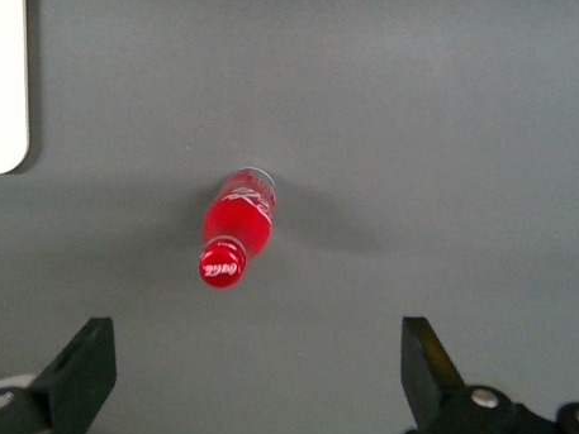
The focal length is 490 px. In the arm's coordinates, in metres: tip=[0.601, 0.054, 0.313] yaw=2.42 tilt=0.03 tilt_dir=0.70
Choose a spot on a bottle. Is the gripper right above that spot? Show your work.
Bottle: pixel (236, 227)
Where the gripper would land: (276, 160)
Offset right in the picture ~ -0.025 m
Offset up in the picture ~ -0.025 m
Picture right, in the arm's axes = (cos(yaw), sin(yaw)) = (cos(2.42), sin(2.42)) = (-0.751, 0.661)
Picture up, in the arm's axes = (-sin(yaw), cos(yaw)) = (-0.661, -0.751)
Move = offset right * picture right + offset up * picture up = -0.025 * (-0.751, 0.661) + (-0.025) * (-0.661, -0.751) = (0.035, 0.002) m
Target = tip + move = (0.601, 0.054) + (0.035, 0.002) = (0.636, 0.056) m
Distance to move = sqrt(0.035**2 + 0.002**2) = 0.035 m
Lined up (within 0.02 m)? 0.035 >= 0.02, so no
